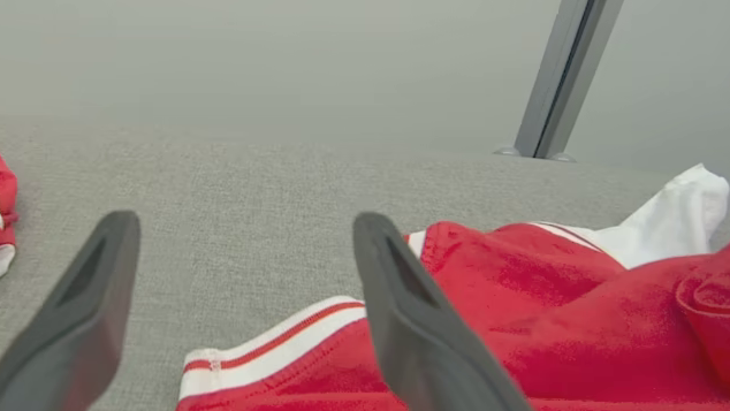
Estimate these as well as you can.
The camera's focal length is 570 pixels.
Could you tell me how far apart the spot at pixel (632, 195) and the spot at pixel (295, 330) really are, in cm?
28.0 centimetres

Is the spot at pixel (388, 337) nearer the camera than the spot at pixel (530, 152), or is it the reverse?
The spot at pixel (388, 337)

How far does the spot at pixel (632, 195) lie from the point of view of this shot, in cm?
41.2 centimetres

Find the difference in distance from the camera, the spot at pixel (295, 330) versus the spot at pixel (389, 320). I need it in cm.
14.6 centimetres

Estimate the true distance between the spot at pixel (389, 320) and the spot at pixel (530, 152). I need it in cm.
70.8 centimetres

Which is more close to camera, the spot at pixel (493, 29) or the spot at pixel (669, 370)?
The spot at pixel (669, 370)

